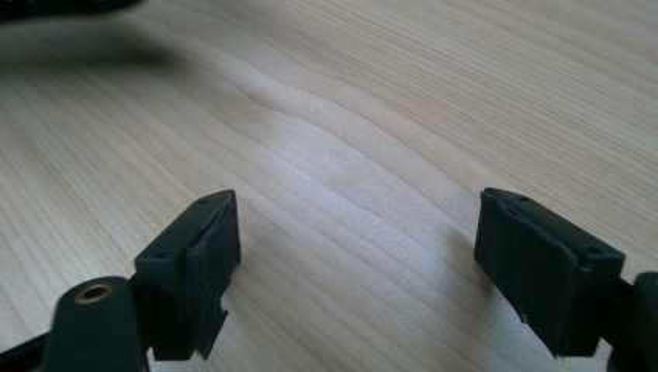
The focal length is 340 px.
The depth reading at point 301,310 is 9.6 cm.
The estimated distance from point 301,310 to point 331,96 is 8.3 cm.
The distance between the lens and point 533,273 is 6.9 cm.
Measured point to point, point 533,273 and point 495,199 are 1.9 cm apart.
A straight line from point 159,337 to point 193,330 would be 0.6 cm long.
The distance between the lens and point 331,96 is 13.6 cm.
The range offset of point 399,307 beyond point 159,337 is 3.6 cm.
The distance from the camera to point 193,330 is 6.2 cm.
